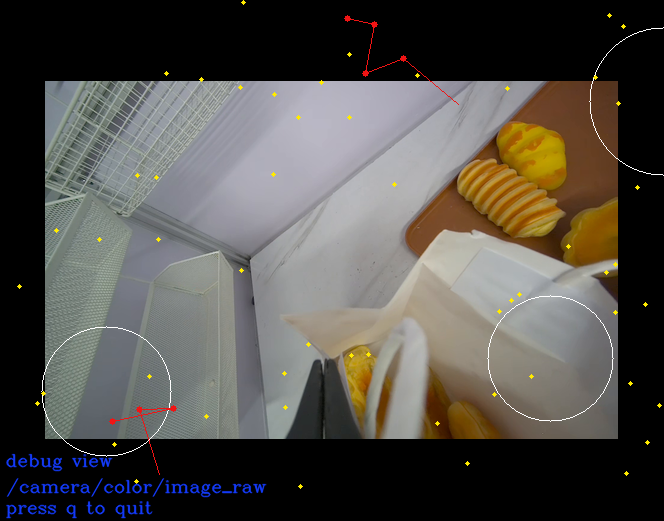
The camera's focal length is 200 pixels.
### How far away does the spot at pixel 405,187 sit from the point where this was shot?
I'd estimate 42.5 cm.

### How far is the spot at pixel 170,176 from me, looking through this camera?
42.2 cm or so.

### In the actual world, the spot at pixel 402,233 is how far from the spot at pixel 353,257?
roughly 10.7 cm

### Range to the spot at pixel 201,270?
The spot at pixel 201,270 sits about 38.9 cm away.

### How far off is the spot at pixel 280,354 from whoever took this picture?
Estimated at 45.0 cm.

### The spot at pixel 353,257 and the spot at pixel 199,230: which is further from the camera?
That's the spot at pixel 199,230.

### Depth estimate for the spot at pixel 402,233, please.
Approximately 39.5 cm.

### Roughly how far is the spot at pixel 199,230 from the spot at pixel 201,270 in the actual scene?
That's roughly 20.0 cm.

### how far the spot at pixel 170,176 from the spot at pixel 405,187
approx 49.5 cm

